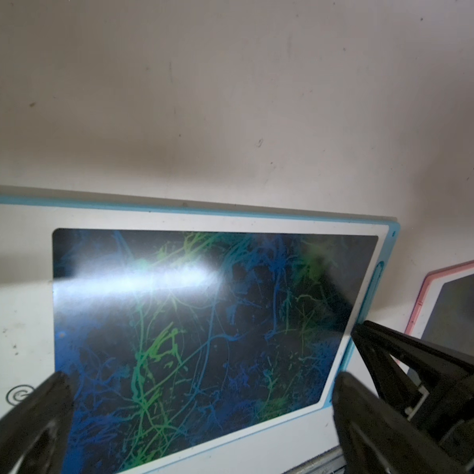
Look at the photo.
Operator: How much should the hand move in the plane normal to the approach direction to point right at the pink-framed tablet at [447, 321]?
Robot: Right by 316 millimetres; down by 158 millimetres.
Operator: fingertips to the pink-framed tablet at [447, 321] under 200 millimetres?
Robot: No.
